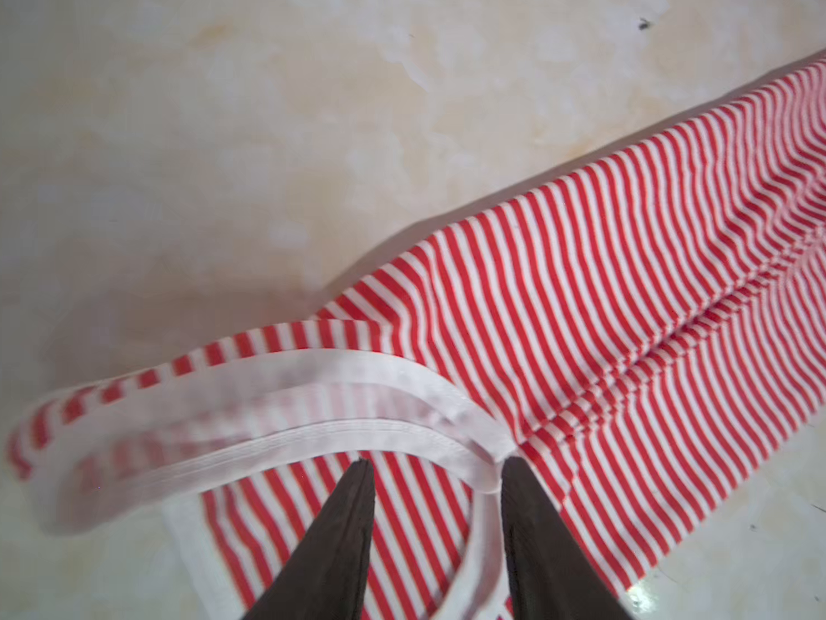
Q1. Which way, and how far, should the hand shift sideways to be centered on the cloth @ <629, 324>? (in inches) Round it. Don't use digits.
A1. Four inches to the right

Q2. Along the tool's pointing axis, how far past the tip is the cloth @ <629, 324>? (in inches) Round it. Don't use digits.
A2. Four inches

